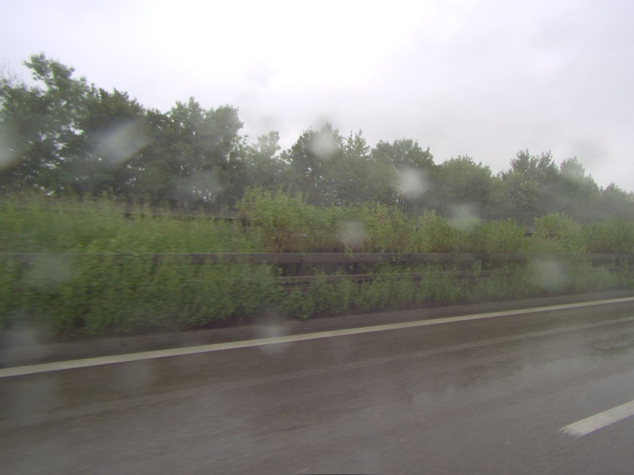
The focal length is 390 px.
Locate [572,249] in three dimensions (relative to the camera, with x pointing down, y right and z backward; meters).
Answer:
(0.35, 8.02, -11.78)

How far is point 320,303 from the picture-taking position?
7145 mm

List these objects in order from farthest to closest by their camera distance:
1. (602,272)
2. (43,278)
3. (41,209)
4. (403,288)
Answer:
(602,272), (403,288), (41,209), (43,278)

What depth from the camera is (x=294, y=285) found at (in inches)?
273

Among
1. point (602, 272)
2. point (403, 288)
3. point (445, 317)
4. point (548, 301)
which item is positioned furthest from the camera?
point (602, 272)

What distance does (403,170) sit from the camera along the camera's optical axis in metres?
41.6

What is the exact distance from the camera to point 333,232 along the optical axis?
7812 millimetres

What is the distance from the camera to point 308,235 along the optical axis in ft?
26.0

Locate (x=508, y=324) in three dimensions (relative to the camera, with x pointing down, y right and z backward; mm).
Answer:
(2111, 4844, -9555)

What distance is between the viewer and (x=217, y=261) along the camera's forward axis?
260 inches

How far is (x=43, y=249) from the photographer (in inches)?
223

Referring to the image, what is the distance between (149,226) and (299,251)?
2.69 metres

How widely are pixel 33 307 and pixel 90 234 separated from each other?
1541mm

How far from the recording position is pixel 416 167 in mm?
40430

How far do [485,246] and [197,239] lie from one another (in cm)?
674

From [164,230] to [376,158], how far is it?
93.0 ft

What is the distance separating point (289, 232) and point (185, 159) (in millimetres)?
25673

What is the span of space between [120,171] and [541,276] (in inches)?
951

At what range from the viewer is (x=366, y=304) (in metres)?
7.58

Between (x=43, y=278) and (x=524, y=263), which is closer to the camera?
(x=43, y=278)

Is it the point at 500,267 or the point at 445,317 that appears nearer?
the point at 445,317

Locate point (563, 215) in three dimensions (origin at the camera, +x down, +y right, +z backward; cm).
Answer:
(-85, 986, -1509)
